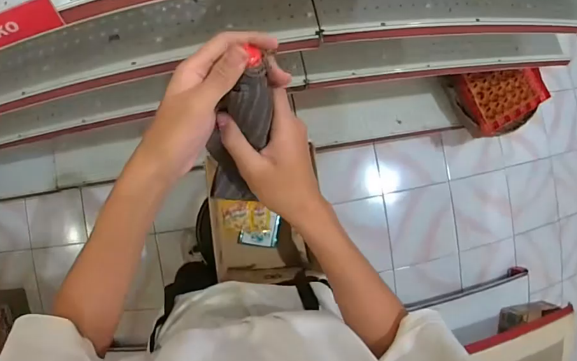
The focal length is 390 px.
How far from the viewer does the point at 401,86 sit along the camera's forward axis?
51.85 inches

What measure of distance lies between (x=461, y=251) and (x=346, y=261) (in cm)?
132.6

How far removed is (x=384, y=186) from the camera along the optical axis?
4.877ft

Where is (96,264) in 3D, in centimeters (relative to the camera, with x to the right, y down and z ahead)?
(-17.9, 8.1, 33.1)

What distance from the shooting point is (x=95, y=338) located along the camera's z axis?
353 mm

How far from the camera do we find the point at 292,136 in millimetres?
348

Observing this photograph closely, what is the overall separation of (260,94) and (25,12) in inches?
13.28

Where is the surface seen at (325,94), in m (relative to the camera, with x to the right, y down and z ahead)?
(0.122, -0.276, 1.248)

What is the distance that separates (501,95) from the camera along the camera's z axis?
47.69 inches

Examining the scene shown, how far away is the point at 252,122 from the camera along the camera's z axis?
0.327 meters

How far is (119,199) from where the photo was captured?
30.9 cm

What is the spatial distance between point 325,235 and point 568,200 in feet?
5.926

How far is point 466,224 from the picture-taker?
4.980 ft

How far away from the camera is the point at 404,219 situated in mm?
1512

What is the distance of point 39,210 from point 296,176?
57.15 inches

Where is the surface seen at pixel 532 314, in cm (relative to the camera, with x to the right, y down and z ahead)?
(107.3, 57.5, 138.9)
